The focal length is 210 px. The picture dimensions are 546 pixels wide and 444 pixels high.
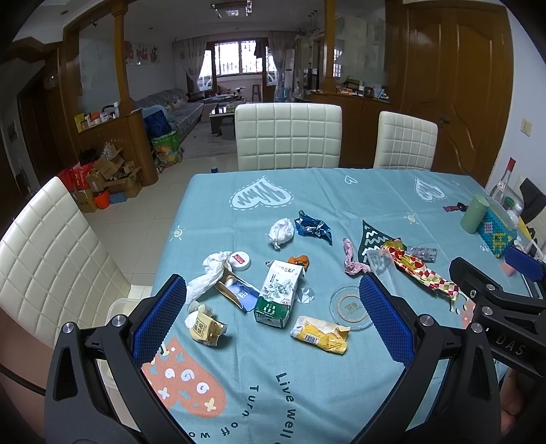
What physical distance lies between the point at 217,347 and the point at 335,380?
0.182 meters

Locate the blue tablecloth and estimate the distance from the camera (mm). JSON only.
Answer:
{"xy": [341, 191], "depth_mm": 579}

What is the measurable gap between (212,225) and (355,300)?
0.343 metres

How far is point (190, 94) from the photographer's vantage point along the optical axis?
4.702 meters

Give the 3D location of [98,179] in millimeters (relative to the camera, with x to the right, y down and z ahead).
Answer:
(-1823, -419, 1621)

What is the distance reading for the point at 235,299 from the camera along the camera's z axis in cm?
31.6

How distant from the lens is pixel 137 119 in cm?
163.3

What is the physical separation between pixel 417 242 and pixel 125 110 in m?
2.468

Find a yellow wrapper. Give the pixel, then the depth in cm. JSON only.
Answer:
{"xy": [321, 334], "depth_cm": 26.5}

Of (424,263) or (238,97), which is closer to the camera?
(424,263)

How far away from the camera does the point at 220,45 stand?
4.160 m

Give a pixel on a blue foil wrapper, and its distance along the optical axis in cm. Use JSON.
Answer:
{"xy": [314, 228], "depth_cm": 43.4}

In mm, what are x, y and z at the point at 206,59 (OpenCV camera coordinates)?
(-1796, -4362, 4339)

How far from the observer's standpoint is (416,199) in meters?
0.558

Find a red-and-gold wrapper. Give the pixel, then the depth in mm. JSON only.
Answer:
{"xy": [421, 272], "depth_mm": 349}

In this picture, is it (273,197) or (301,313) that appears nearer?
(301,313)

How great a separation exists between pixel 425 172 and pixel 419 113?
131.3 cm

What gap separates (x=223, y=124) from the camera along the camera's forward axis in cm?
296.1

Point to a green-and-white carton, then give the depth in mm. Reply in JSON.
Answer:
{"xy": [278, 294], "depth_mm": 305}

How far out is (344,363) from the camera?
0.798ft

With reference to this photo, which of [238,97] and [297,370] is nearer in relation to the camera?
[297,370]

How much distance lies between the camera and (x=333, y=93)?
1717mm
